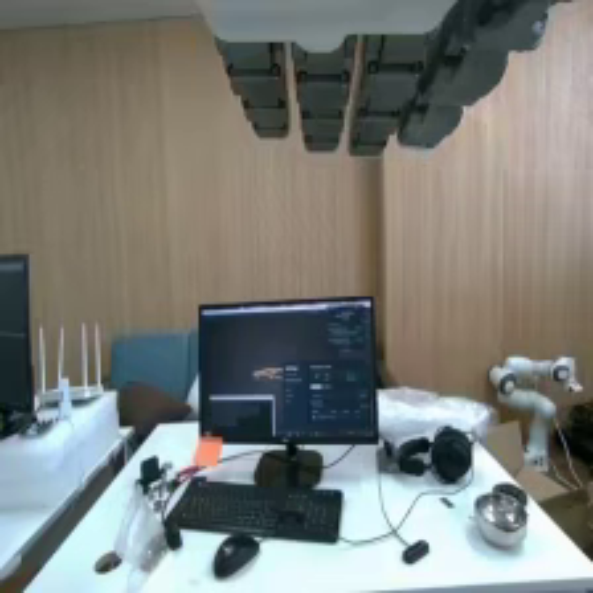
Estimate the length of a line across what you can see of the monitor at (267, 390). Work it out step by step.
Actual span ≈ 51.9 cm
Edge pixels: (203, 394), (375, 385)
Apparent span = √((375 − 203)² + (394 − 385)²) = 172 px
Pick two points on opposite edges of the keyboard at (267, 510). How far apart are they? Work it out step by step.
Actual span ≈ 43.1 cm
Edge pixels: (180, 502), (340, 517)
Apparent span = √((340 − 180)² + (517 − 502)²) = 161 px
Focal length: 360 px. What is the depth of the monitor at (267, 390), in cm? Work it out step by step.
Distance from the camera = focal length × actual span ÷ apparent span = 360 × 51.9 ÷ 172 = 108.6 cm
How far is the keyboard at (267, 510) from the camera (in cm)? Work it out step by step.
Distance from the camera = focal length × actual span ÷ apparent span = 360 × 43.1 ÷ 161 = 96.4 cm
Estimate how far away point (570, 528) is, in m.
1.728
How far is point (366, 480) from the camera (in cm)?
104.5
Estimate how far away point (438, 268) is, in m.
2.612
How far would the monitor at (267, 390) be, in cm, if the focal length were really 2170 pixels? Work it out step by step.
Distance from the camera = focal length × actual span ÷ apparent span = 2170 × 51.9 ÷ 172 = 654.8 cm
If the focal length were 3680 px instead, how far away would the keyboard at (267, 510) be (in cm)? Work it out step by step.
Distance from the camera = focal length × actual span ÷ apparent span = 3680 × 43.1 ÷ 161 = 985.1 cm
